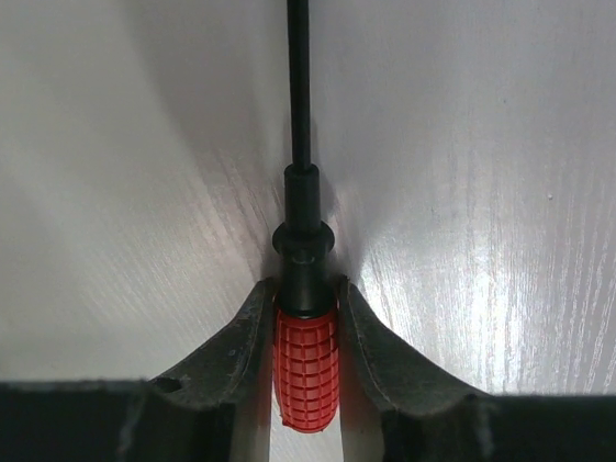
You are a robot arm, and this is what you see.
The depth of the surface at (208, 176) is 0.126 m.
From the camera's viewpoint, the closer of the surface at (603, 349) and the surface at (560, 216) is the surface at (560, 216).
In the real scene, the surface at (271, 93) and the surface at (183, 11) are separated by 0.025 m, point to point.
